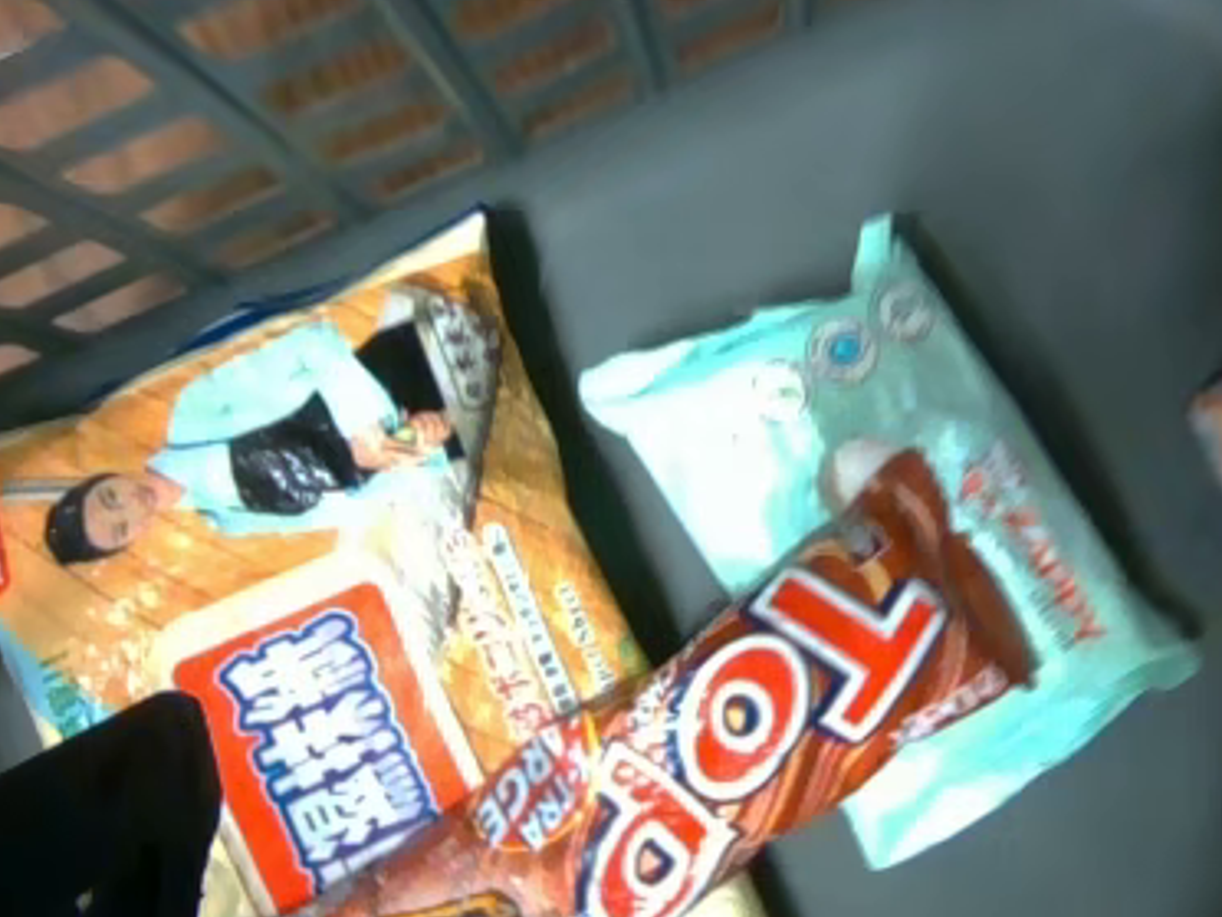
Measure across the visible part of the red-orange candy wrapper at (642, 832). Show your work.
Physical size ≈ 4.3 cm
Endpoints: (562, 721), (693, 903)
Size in pixels = √((693 - 562)² + (903 - 721)²) = 224 px
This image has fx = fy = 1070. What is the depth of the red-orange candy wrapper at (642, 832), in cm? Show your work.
Depth = focal length · physical size / size in pixels = 1070 · 4.3 / 224 = 20.5 cm
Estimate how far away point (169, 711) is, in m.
0.096
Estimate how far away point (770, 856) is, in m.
0.237
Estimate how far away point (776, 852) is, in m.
0.237
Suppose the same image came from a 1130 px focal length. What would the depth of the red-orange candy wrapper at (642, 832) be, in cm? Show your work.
Depth = focal length · physical size / size in pixels = 1130 · 4.3 / 224 = 21.7 cm
